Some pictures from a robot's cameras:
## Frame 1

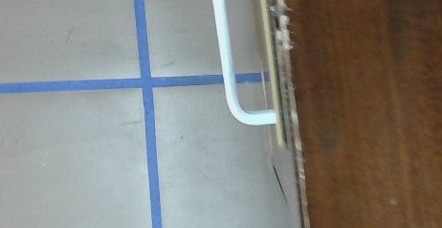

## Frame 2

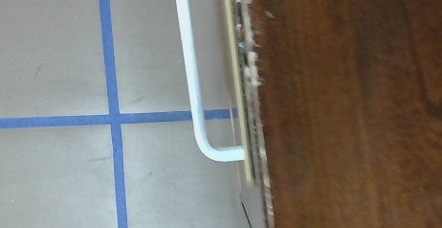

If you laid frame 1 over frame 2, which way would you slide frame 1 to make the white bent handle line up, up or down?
Down
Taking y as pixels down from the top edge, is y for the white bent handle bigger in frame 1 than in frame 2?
No
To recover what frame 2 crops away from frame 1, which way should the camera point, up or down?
Down
